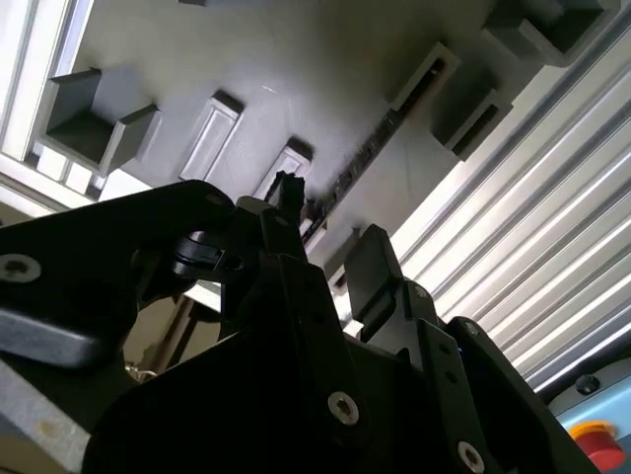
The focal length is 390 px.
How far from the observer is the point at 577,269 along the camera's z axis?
0.890 ft

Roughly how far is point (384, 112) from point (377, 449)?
0.185 m

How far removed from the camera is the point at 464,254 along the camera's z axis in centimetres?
26.8

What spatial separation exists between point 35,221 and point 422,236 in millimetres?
228

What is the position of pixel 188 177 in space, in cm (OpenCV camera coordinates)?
(-7.4, -3.5, 22.9)

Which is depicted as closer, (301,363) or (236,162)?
(301,363)

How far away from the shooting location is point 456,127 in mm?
202

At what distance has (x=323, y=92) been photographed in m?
0.210

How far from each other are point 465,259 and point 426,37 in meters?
0.147

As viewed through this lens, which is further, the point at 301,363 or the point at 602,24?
the point at 602,24

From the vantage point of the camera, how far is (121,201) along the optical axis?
8.8 cm

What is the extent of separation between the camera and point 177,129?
0.221 metres

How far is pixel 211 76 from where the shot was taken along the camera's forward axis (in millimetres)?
207

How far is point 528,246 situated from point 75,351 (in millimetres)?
274

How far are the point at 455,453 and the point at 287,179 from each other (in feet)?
0.329

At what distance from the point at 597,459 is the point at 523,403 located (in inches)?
10.72

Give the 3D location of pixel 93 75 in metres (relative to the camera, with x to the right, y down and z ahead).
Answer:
(-0.116, -0.084, 0.203)

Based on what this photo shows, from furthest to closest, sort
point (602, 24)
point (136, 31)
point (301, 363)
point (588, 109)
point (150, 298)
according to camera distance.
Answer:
point (588, 109), point (136, 31), point (602, 24), point (150, 298), point (301, 363)

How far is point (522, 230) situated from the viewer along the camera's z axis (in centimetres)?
25.8

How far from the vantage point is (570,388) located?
31.1 centimetres

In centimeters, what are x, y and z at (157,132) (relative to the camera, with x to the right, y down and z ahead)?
(-9.0, -5.9, 22.3)

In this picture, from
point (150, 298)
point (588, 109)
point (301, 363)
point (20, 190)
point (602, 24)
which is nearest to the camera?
point (301, 363)
